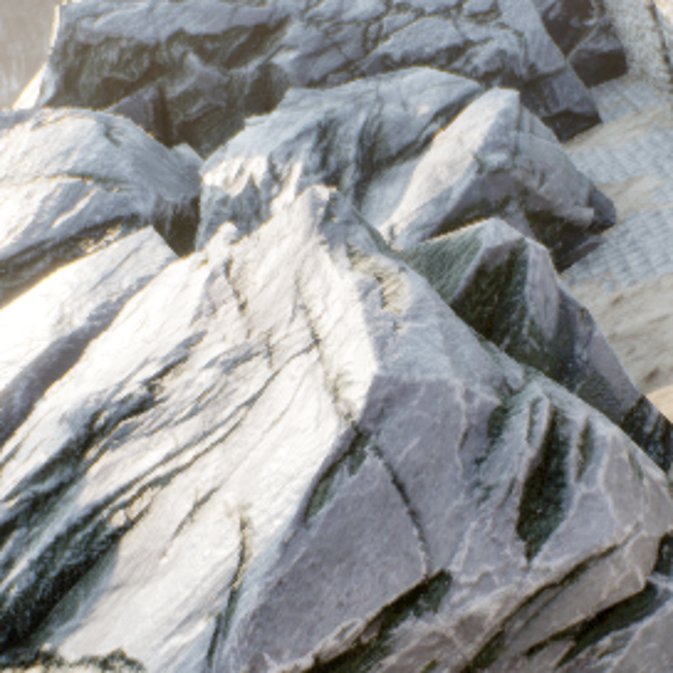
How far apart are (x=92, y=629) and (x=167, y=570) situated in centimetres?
64

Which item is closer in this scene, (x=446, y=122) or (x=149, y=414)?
(x=149, y=414)

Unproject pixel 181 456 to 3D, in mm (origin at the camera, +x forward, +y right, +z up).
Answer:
(5198, -986, -794)

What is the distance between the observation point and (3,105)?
75.9 metres

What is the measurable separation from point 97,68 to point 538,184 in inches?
513

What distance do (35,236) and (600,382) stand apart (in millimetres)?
8159

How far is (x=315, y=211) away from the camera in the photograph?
20.8ft

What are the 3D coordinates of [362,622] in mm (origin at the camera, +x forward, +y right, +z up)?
(3735, 134, -1383)

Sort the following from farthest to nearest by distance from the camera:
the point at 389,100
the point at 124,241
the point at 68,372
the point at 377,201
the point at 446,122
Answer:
the point at 389,100, the point at 446,122, the point at 377,201, the point at 124,241, the point at 68,372

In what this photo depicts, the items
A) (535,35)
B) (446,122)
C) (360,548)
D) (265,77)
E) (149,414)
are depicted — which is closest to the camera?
(360,548)

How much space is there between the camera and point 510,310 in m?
6.32

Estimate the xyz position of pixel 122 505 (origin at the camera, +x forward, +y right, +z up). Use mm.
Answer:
(5252, -1383, -1125)

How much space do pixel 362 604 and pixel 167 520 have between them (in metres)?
1.63

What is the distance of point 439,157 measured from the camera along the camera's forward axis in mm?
11999

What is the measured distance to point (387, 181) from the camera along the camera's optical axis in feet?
40.9

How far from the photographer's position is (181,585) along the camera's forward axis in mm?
4295

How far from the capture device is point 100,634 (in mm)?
4583

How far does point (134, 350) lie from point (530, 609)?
3828 mm

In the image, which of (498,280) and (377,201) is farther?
(377,201)

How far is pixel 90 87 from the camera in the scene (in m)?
20.4

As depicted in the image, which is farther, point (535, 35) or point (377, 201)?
point (535, 35)

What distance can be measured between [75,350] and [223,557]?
462 cm

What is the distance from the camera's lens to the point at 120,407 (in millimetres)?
5807
